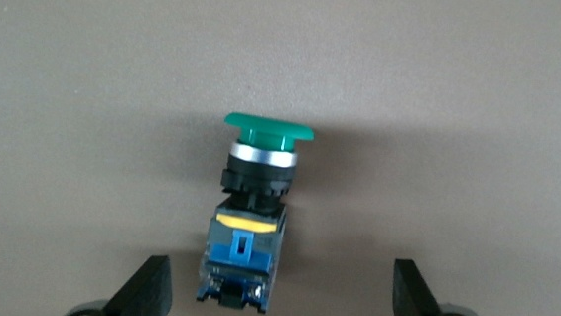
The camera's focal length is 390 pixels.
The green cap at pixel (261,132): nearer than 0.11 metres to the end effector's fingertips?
Yes

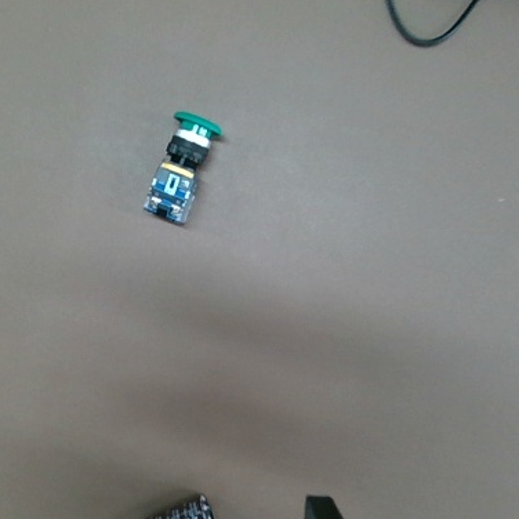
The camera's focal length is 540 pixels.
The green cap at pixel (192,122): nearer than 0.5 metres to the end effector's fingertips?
Yes

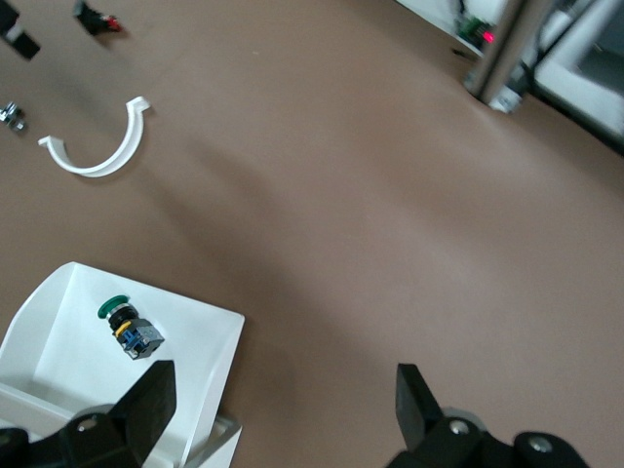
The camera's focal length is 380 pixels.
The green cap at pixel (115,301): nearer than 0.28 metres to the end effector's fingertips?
No

